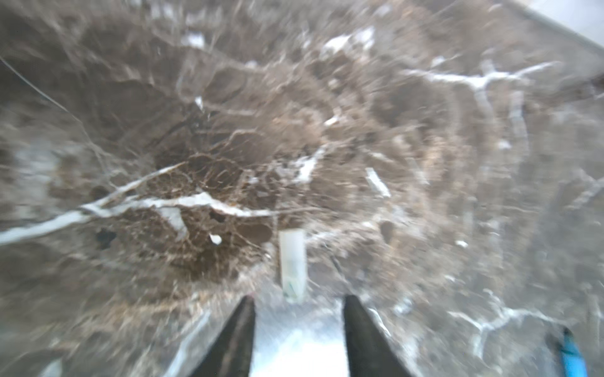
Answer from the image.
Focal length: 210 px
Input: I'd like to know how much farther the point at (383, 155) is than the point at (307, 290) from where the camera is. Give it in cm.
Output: 2.8
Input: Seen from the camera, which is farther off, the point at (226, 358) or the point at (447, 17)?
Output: point at (447, 17)
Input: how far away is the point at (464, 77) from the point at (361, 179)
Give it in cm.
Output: 15.7
